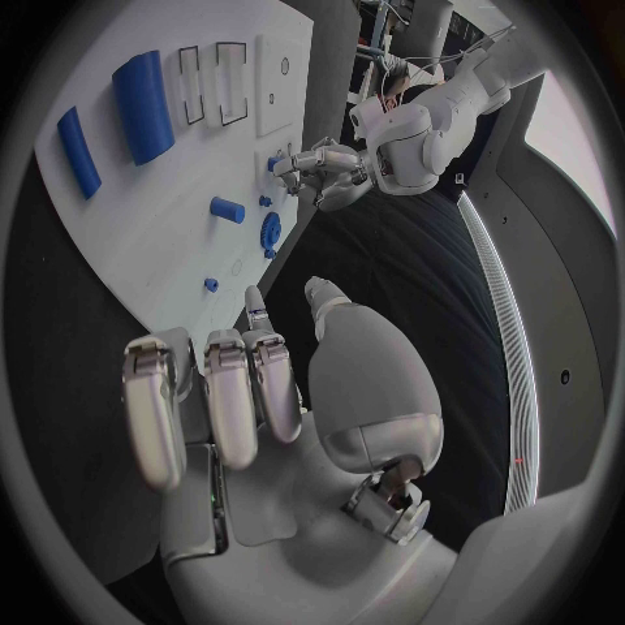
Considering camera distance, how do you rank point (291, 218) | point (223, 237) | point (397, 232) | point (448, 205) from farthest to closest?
point (448, 205) > point (397, 232) > point (291, 218) > point (223, 237)

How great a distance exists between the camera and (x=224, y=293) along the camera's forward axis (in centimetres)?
25.7

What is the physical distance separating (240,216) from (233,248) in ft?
0.271

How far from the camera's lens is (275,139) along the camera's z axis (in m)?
0.219

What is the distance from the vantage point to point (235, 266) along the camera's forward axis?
25.8 cm

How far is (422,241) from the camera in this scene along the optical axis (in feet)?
3.773

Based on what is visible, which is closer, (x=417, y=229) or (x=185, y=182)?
(x=185, y=182)

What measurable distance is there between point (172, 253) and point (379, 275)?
934 mm

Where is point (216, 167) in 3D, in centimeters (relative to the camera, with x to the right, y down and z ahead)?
(-9.8, -12.5, 14.8)

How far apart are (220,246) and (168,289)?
3.23 inches

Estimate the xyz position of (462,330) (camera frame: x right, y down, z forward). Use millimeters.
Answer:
(964, 87, 831)

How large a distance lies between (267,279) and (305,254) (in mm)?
503

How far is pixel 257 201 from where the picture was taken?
25.3cm

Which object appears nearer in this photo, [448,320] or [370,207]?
[448,320]

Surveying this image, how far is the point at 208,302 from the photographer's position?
207 millimetres

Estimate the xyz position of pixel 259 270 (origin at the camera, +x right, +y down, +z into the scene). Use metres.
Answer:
(-0.101, -0.071, 0.356)

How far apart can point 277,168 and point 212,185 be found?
0.317ft

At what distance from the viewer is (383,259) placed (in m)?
0.958

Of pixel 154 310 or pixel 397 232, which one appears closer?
pixel 154 310

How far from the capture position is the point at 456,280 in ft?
3.391

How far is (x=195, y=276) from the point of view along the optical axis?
17.1cm

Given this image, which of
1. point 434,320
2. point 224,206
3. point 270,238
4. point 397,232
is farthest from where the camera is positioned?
point 397,232

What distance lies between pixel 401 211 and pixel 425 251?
0.417 meters
